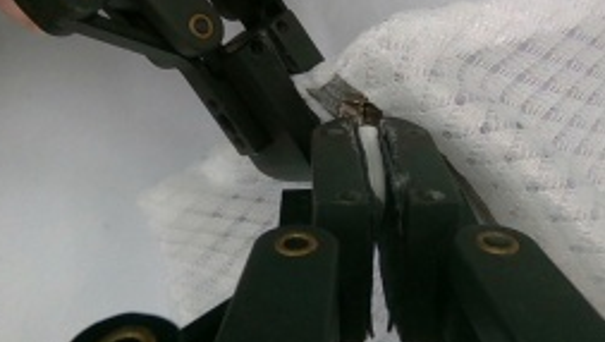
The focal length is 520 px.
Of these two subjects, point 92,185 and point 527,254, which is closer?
point 527,254

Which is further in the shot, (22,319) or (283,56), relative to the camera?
(22,319)

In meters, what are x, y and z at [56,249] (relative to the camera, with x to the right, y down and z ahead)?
(-0.082, 0.026, 0.181)

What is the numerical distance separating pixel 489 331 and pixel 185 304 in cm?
11.7

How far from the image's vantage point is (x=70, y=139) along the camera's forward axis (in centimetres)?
19.5

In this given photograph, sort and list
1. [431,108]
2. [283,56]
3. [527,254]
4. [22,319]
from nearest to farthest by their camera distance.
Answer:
[527,254] < [431,108] < [283,56] < [22,319]

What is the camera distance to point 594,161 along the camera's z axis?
12.9cm

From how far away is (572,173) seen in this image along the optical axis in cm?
12.9

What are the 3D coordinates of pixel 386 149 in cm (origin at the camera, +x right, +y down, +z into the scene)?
(1.5, -0.4, 8.9)

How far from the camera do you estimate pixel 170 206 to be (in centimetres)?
17.0

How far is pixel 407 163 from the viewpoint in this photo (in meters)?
0.080

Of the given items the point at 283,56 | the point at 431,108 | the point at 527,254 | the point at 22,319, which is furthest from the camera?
the point at 22,319

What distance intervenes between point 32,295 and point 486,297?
16.4 cm

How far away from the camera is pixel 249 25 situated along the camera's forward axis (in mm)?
124

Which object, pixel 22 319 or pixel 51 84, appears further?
pixel 51 84

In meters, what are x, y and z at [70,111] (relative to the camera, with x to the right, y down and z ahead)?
(-0.086, -0.023, 0.199)

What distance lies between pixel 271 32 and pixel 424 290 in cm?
6.9

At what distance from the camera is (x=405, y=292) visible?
0.253ft

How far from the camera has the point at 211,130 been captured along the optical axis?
174 millimetres

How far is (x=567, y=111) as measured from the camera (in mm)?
134

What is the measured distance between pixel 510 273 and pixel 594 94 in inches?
3.76

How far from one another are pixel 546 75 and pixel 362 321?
98 millimetres
